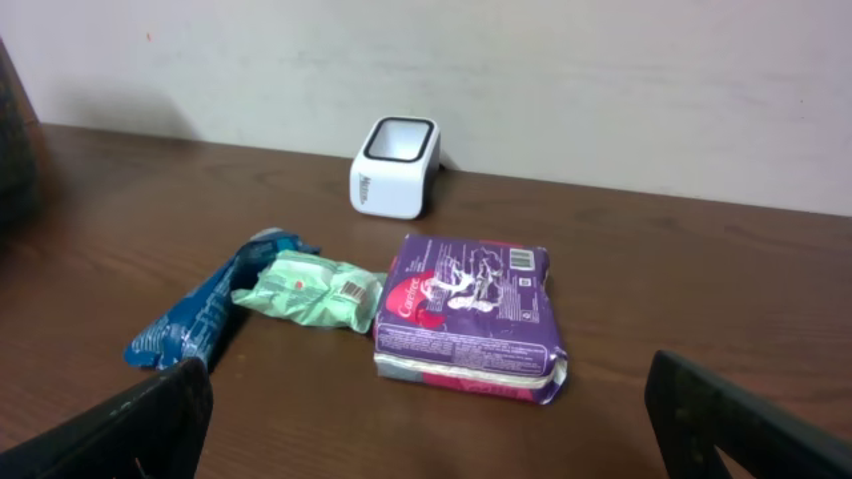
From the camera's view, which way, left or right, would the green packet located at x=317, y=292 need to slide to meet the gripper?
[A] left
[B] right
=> B
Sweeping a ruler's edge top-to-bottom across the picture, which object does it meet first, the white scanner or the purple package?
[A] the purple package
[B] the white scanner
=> B
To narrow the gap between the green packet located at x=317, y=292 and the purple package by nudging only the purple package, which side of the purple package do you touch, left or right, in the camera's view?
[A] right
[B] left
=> A
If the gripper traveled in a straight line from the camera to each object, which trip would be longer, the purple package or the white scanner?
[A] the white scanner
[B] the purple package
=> A
